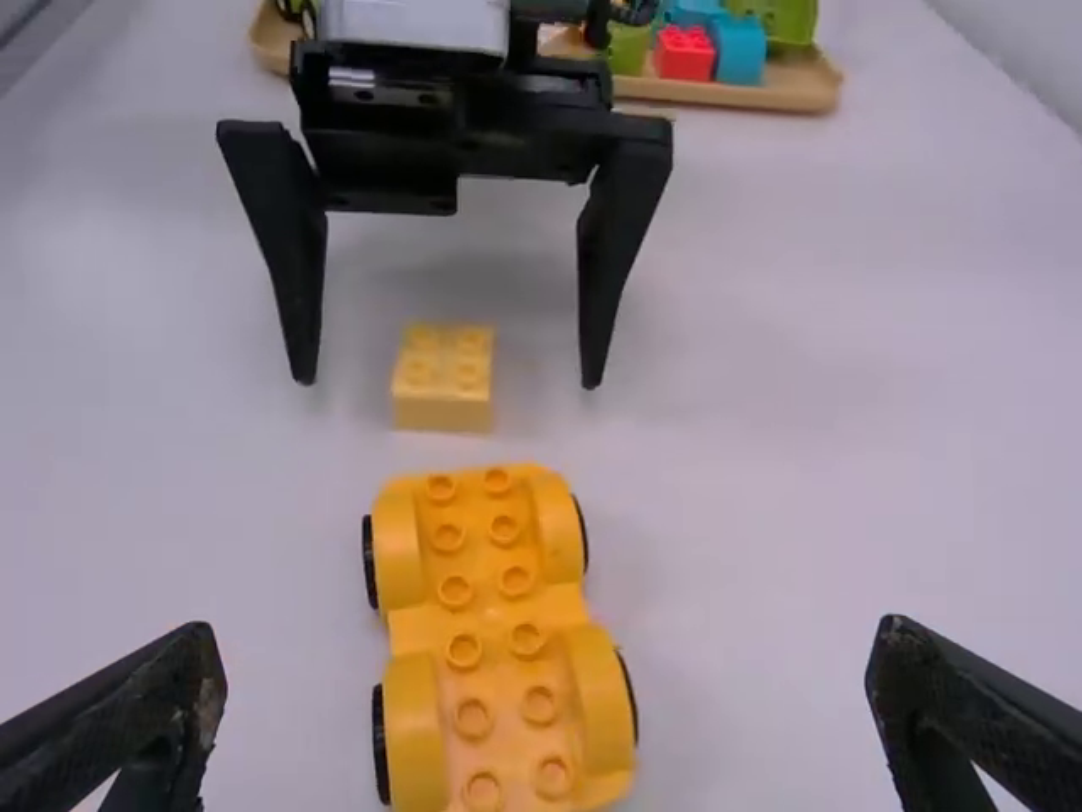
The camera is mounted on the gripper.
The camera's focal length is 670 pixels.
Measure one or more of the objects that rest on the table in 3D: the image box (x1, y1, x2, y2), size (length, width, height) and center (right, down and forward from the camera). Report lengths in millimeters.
yellow toy brick: [391, 323, 494, 433], [33, 32, 21], [-34, -8, 234] mm

